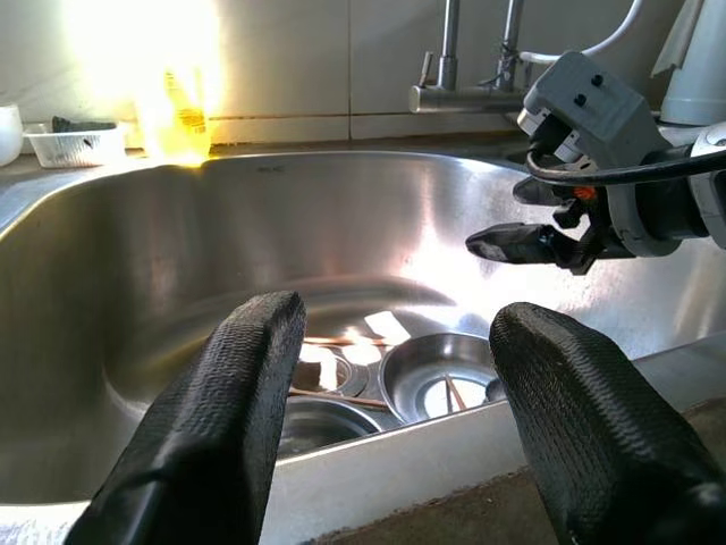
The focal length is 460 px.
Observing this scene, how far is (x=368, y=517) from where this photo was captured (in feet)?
0.35

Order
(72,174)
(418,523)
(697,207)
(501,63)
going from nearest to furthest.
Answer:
(418,523) → (697,207) → (72,174) → (501,63)

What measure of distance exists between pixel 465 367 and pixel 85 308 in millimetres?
365

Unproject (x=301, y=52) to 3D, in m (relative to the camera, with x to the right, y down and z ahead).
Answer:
(-0.081, -0.269, 0.568)

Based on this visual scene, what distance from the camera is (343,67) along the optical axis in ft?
1.94

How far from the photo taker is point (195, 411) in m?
0.06

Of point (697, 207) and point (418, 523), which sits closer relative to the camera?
point (418, 523)

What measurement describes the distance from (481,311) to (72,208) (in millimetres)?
430

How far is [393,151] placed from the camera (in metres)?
0.58

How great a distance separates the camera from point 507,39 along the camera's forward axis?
54.2 cm

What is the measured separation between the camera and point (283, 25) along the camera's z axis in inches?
21.64

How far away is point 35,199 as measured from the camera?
0.36 meters

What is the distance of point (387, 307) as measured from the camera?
23.79 inches

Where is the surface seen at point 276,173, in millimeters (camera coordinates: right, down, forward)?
(-108, -117, 552)

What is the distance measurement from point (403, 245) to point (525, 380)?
1.691 ft

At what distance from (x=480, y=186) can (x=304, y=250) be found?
231mm

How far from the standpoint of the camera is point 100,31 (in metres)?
0.49

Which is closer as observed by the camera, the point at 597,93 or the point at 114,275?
the point at 597,93

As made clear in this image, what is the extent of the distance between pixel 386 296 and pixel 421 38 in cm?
34.5

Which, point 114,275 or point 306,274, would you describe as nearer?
point 114,275

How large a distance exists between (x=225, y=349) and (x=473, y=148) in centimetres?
57.6

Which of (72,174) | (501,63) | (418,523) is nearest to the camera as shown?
(418,523)

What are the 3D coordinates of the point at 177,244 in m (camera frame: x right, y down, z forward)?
(-0.209, -0.030, 0.510)
